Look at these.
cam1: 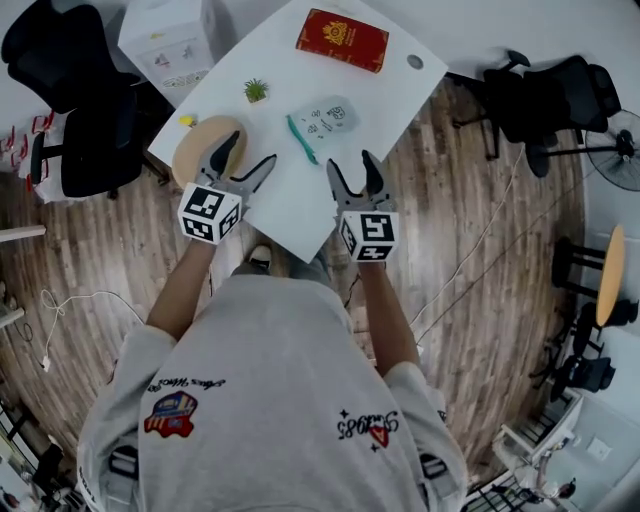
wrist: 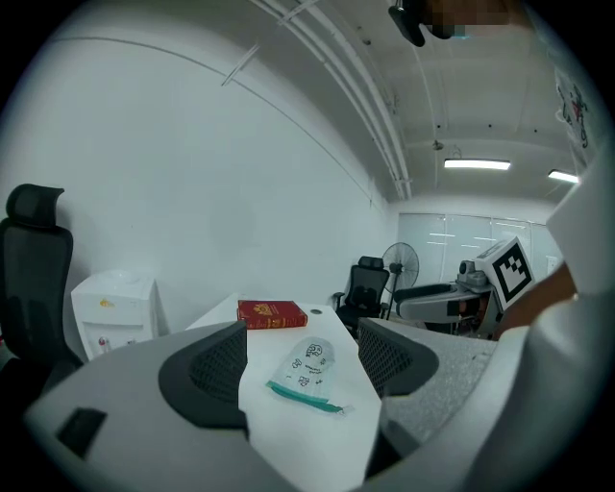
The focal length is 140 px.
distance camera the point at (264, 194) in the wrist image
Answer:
I'd say 964mm.
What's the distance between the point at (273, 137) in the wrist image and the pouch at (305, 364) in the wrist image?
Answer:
Somewhere around 1331mm.
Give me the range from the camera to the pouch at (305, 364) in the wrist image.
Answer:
About 307mm from the camera.
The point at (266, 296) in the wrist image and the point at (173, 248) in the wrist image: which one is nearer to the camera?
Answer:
The point at (173, 248) in the wrist image is in front.
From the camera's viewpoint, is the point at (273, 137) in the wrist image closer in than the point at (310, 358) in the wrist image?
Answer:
no
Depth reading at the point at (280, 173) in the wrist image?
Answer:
1038mm or so.
